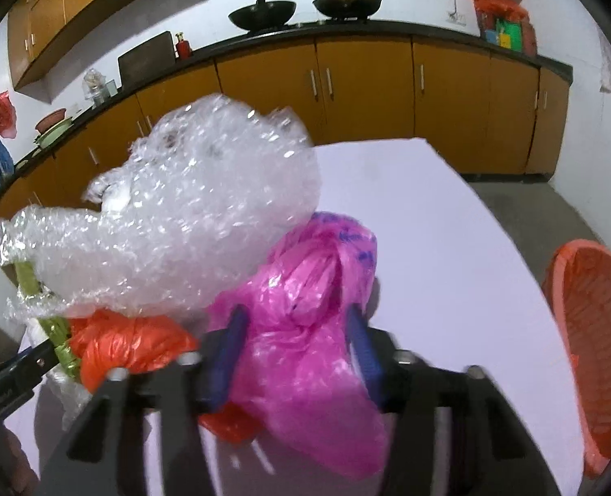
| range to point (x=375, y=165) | 28.6 cm |
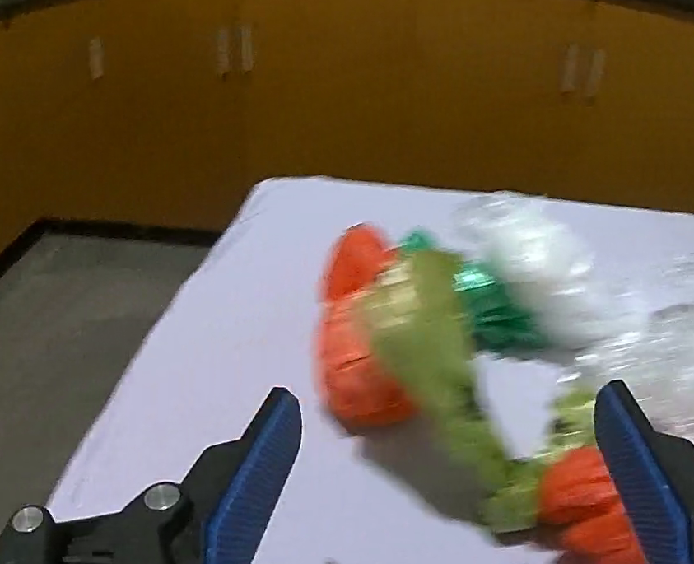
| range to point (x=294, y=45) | 103.1 cm |
